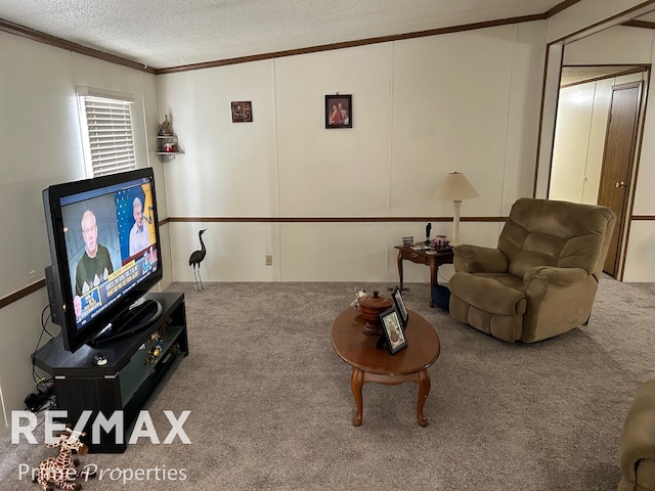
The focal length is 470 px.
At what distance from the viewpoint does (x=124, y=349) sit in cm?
245

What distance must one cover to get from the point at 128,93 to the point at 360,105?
6.87 feet

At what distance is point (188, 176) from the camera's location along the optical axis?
190 inches

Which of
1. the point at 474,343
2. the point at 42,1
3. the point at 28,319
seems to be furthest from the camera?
the point at 474,343

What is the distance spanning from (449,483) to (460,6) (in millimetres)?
3331

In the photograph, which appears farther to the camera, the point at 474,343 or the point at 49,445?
the point at 474,343

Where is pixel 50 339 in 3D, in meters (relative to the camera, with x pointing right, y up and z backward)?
(-1.71, -0.58, -2.91)

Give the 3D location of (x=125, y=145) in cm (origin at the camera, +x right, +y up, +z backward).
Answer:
(-169, 83, -394)

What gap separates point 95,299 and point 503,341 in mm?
2749

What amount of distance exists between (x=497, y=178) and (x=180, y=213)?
3248mm

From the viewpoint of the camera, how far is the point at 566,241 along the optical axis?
364 centimetres

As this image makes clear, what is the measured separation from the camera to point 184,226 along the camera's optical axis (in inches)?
195

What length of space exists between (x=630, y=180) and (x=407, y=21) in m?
2.76

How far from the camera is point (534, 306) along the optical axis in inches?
132

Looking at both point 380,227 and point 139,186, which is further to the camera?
point 380,227

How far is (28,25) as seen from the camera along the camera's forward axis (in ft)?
8.69

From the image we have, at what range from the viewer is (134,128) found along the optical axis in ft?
13.6

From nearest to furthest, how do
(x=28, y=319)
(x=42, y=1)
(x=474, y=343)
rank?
(x=42, y=1) → (x=28, y=319) → (x=474, y=343)

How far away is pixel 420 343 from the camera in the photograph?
2.62 m

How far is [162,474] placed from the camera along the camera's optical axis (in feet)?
7.19

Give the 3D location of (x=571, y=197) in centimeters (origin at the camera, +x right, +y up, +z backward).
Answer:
(328, 64, -635)

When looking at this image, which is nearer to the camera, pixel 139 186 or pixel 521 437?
pixel 521 437

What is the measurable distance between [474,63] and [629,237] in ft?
7.76
